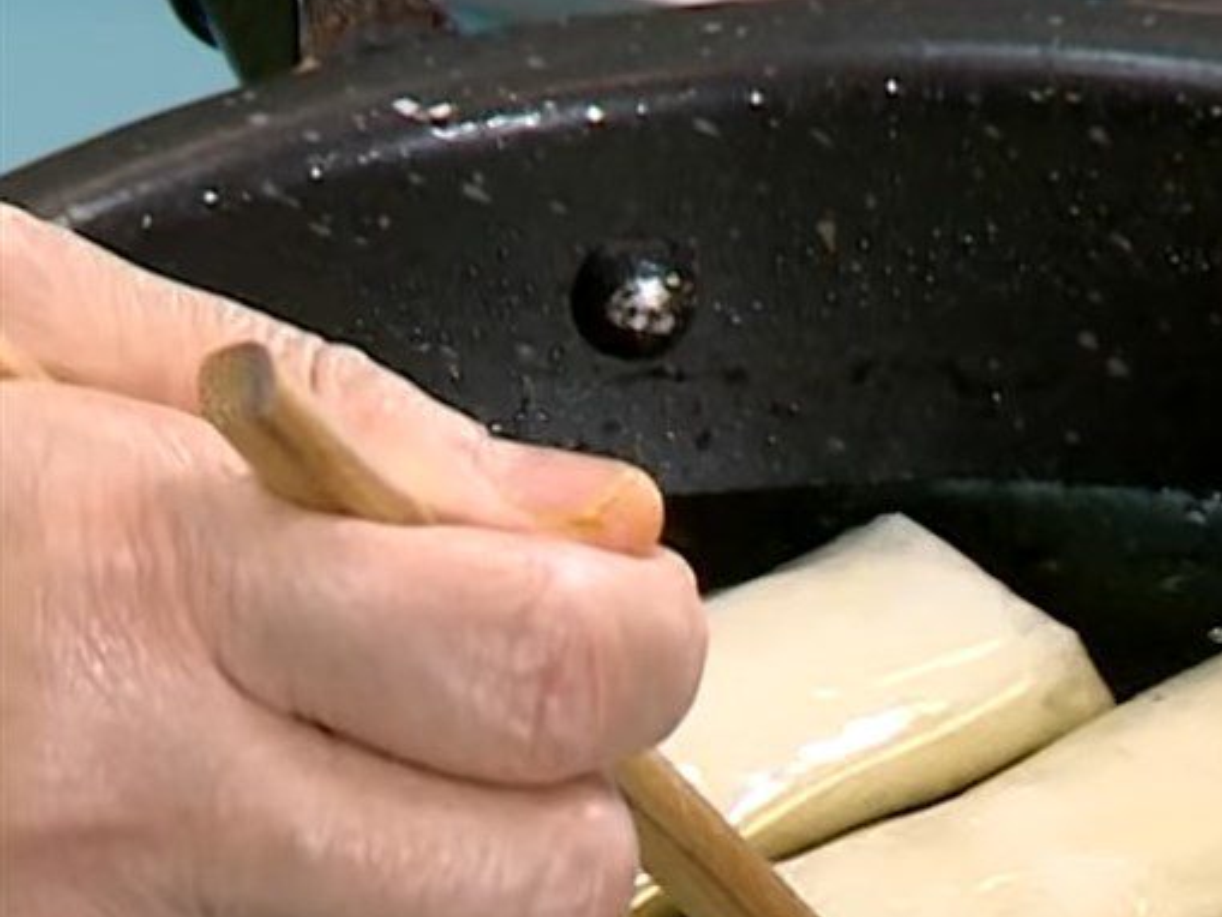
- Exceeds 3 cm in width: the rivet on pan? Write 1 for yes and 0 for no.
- 0
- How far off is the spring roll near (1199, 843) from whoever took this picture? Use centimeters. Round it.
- 58 cm
